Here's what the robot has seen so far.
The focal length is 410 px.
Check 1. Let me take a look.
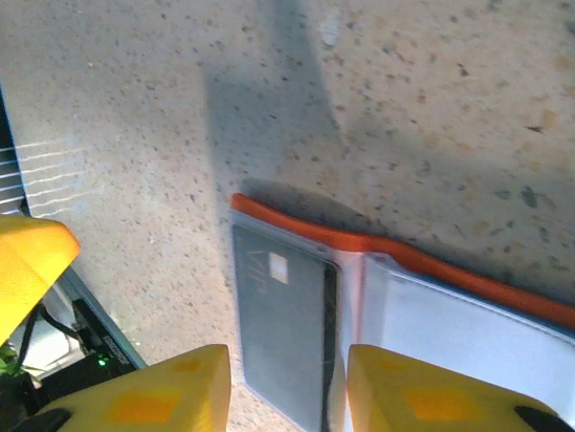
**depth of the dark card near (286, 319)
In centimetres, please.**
about 16.2 centimetres

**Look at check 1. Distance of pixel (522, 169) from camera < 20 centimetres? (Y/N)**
Y

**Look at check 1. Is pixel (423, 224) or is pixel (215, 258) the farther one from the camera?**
pixel (215, 258)

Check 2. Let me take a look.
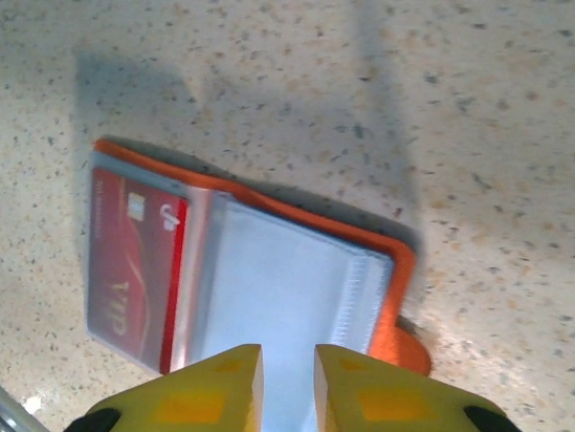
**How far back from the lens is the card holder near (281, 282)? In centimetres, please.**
about 14.6 centimetres

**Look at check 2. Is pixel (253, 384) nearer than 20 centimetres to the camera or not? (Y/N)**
Y

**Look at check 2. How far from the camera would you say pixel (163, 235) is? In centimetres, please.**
about 16.5 centimetres

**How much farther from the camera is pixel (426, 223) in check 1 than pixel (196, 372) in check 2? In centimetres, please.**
4.2 centimetres

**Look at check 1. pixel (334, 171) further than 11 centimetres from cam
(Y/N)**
Y

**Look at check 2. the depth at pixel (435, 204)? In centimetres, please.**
about 12.9 centimetres

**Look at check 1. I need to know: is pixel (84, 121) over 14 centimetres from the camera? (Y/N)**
Y

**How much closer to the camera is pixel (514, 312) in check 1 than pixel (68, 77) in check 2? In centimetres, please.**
8.6 centimetres

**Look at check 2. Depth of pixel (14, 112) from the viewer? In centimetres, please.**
about 20.8 centimetres

